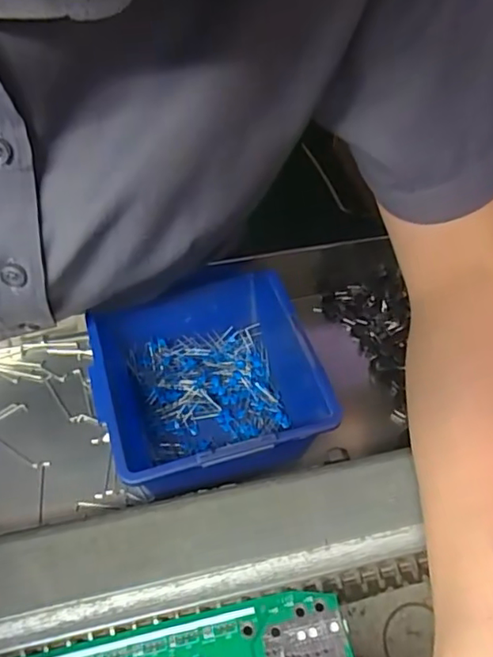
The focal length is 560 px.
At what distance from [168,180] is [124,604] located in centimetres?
18.5

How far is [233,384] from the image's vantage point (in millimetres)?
368

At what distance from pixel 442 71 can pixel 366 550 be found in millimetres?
216

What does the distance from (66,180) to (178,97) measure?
6.0 centimetres

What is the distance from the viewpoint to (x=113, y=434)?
0.29 metres

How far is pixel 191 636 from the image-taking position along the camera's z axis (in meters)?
0.25

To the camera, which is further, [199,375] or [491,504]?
[199,375]

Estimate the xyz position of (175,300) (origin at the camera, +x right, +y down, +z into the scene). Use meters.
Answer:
(-0.047, -0.018, 0.370)

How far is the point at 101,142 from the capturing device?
235mm

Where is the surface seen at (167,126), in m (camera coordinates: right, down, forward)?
(-0.032, -0.081, 0.227)

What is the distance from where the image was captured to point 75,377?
0.38 meters

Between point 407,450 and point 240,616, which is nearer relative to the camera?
point 240,616

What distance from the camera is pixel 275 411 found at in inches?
14.06

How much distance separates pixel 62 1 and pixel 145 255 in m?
0.12

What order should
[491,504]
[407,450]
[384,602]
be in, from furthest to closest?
[384,602] > [407,450] > [491,504]

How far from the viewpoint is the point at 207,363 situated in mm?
376

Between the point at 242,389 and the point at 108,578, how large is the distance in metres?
0.15

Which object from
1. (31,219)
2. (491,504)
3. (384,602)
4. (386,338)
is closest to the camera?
(491,504)

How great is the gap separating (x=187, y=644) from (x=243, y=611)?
0.03 metres

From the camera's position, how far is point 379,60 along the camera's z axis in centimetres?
24.3

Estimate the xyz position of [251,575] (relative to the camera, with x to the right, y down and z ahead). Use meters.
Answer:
(0.002, 0.112, 0.254)

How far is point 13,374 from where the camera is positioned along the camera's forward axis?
37.9cm

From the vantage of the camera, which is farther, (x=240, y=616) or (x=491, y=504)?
(x=240, y=616)
